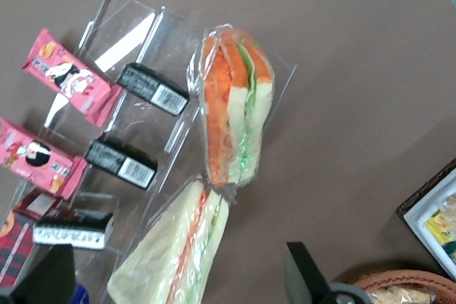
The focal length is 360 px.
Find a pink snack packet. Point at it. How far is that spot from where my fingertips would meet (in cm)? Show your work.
Where the fingertips would meet: at (182, 246), depth ≈ 15.5 cm
Pink snack packet: at (50, 63), depth ≈ 42.7 cm
Forward = object depth - fingertip depth = 42.7 - 15.5 = 27.2 cm
Right of the fingertips ≈ -17.5 cm
Down from the fingertips ≈ -12.4 cm
Distance = sqrt(forward^2 + right^2 + down^2) = sqrt(27.2^2 + (-17.5)^2 + (-12.4)^2) = 34.6 cm
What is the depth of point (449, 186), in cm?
50.7
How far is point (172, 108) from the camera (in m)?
0.368
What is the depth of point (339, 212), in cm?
54.6
